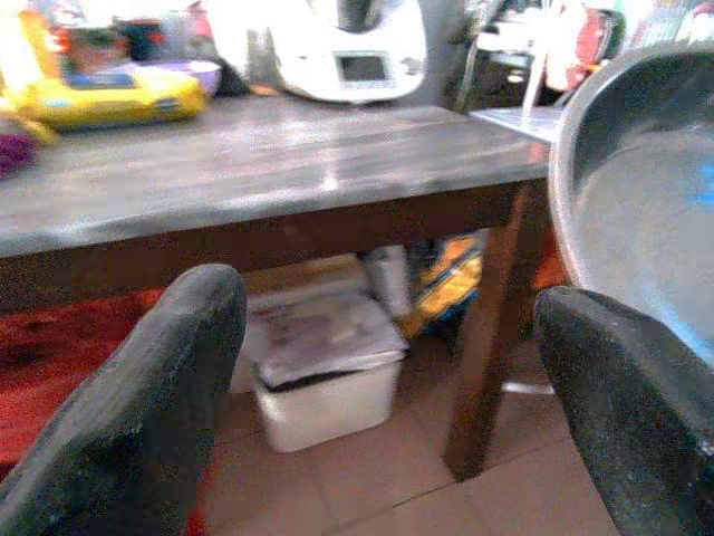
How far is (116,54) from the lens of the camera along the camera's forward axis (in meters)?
0.783

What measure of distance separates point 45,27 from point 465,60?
80.1 centimetres

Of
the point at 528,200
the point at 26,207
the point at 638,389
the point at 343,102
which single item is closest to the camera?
the point at 638,389

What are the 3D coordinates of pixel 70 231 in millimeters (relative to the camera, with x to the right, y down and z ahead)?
(-239, -29, 372)

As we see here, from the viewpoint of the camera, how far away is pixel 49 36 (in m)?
0.711

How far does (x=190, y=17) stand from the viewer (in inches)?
34.76

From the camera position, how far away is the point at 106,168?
0.497m

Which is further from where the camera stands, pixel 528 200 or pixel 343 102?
pixel 343 102

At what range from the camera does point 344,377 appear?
89.6 centimetres

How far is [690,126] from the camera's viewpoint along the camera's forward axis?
0.563 ft

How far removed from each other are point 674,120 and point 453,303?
0.864 metres

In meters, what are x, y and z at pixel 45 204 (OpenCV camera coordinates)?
(-0.287, -0.056, 0.410)

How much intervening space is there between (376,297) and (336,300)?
10.8 cm

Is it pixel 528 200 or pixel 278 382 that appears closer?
pixel 528 200

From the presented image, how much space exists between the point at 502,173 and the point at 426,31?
0.685 m

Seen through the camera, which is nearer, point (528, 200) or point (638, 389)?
point (638, 389)

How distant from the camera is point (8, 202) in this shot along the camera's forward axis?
1.357ft

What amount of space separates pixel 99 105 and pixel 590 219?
2.170 ft

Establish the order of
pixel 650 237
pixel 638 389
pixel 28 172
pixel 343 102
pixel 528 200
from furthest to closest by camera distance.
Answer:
pixel 343 102 → pixel 528 200 → pixel 28 172 → pixel 650 237 → pixel 638 389

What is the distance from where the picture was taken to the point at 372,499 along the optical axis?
898mm

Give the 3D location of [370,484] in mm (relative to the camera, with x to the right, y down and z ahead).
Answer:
(21, 445, 927)

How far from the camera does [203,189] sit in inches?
17.55

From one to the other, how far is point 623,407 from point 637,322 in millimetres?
14
